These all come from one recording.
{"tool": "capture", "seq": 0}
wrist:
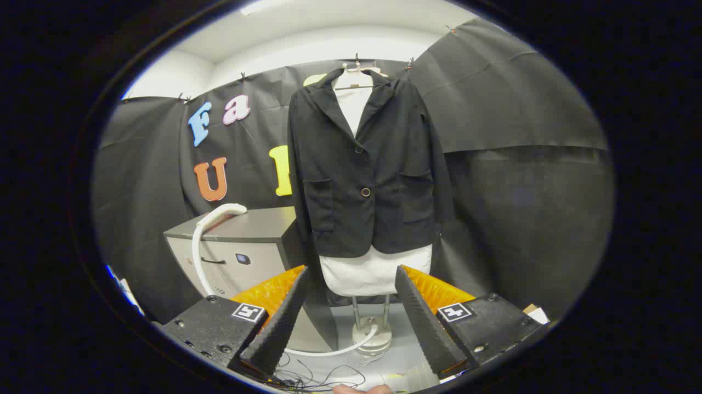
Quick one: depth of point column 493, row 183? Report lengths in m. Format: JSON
{"result_m": 0.528}
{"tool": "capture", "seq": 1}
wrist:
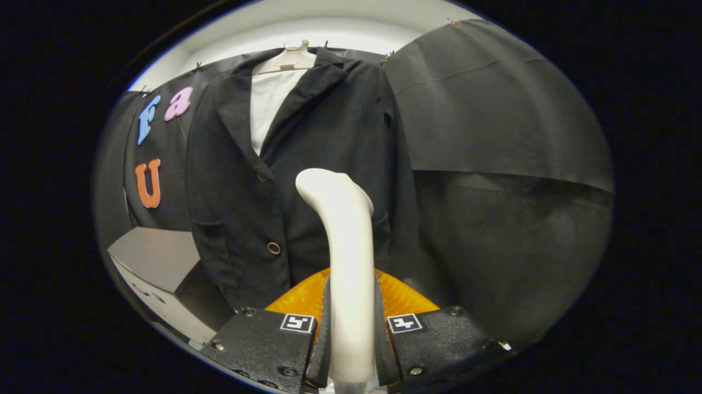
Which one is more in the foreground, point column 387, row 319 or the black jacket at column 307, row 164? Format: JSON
{"result": "point column 387, row 319"}
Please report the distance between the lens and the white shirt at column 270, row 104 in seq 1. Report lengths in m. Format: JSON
{"result_m": 0.234}
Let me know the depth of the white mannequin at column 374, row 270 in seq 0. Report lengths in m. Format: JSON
{"result_m": 0.493}
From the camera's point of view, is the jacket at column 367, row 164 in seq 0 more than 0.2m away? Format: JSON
{"result": true}
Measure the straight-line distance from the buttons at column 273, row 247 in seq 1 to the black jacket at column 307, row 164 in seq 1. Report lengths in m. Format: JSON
{"result_m": 0.162}
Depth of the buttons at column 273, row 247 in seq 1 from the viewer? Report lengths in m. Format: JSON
{"result_m": 0.252}
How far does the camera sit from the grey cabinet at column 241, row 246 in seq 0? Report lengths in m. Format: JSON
{"result_m": 0.378}
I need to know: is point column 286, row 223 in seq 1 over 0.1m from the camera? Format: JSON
{"result": true}
